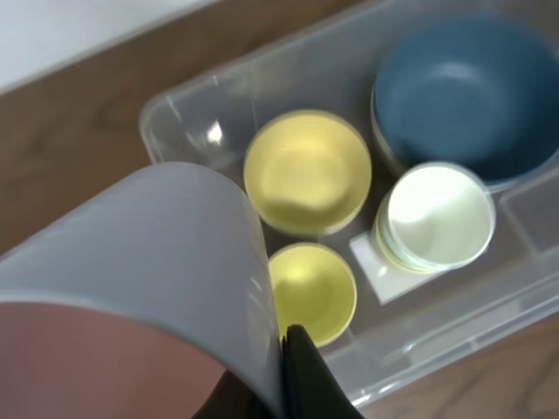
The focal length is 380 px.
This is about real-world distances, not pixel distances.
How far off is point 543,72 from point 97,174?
473 millimetres

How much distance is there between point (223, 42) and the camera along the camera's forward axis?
47.8 centimetres

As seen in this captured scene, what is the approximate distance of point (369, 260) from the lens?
0.396 metres

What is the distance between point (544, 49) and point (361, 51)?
15.6 centimetres

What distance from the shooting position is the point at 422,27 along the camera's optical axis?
348mm

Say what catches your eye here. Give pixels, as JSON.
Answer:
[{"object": "frosted cup", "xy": [128, 268]}]

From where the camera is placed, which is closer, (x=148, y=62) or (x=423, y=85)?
(x=423, y=85)

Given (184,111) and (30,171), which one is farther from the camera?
(30,171)

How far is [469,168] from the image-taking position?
38.5 cm

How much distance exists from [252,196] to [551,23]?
0.307 m

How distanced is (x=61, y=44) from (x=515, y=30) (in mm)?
493

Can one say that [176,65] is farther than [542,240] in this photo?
Yes

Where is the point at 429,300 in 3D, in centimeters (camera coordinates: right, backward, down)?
(15.1, -38.4, 9.2)

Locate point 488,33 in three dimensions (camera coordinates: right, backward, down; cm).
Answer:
(19.3, -35.1, -16.3)

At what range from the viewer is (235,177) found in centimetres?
42.8

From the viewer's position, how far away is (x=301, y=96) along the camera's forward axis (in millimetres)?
382

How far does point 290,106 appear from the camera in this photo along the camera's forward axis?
1.281ft

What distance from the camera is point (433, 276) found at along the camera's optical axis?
0.387 meters
